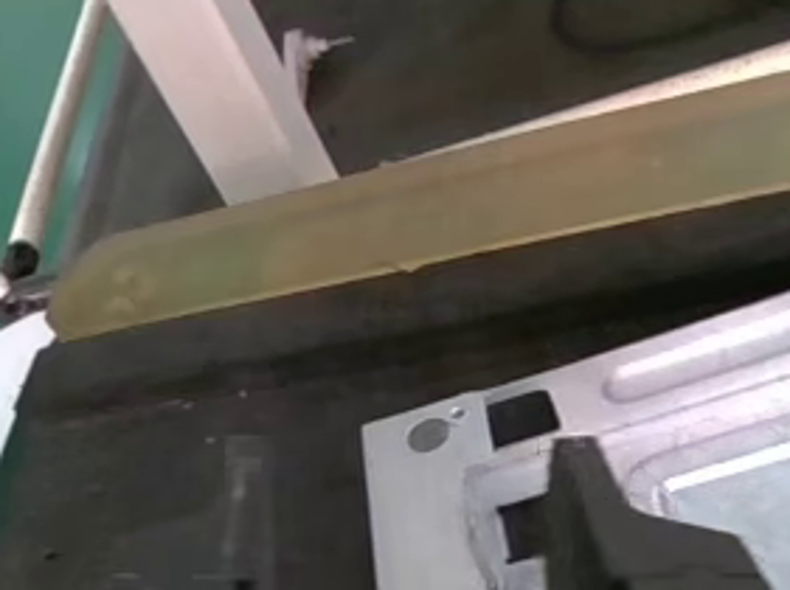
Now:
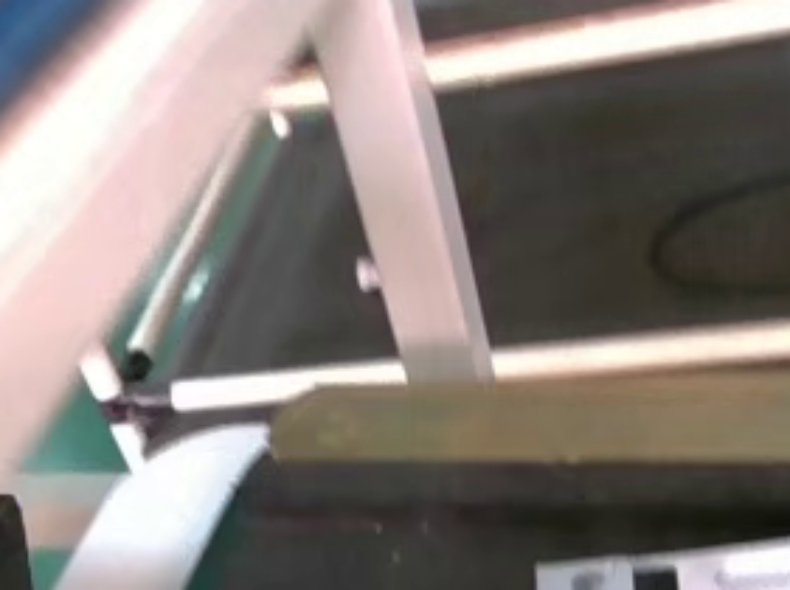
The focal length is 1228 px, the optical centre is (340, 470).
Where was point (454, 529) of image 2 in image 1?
[276, 390]
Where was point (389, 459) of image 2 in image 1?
[192, 315]
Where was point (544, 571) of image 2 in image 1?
[372, 432]
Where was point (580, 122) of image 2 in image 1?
out of view
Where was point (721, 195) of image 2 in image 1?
out of view
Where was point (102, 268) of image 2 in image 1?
out of view
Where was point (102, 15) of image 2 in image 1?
out of view
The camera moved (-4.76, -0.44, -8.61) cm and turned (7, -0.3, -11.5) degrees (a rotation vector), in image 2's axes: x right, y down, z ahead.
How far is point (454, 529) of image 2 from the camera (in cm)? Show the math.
In image 1: (276, 390)
Lens distortion: small
Without the rotation = (276, 390) rotated by (-7, 0.3, 11.5) degrees = (285, 529)
Disparity in x = 285 - 454 = -169 px
Pixels from centre = 285 - 340 = -55 px
Depth = (focal length * move right - pixels from centre * move ahead) / disparity = (1228 * (-4.76) - (-55) * (-8.61)) / (-169) = (-5845.28 - 473.55) / (-169) = -6318.83 / (-169) = 37.4 cm
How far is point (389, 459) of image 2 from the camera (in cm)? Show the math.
In image 1: (192, 315)
Lens distortion: small
Without the rotation = (192, 315) rotated by (-7, 0.3, 11.5) degrees = (218, 439)
Disparity in x = 218 - 389 = -171 px
Pixels from centre = 218 - 340 = -122 px
Depth = (focal length * move right - pixels from centre * move ahead) / disparity = (1228 * (-4.76) - (-122) * (-8.61)) / (-171) = (-5845.28 - 1050.42) / (-171) = -6895.7 / (-171) = 40.3 cm
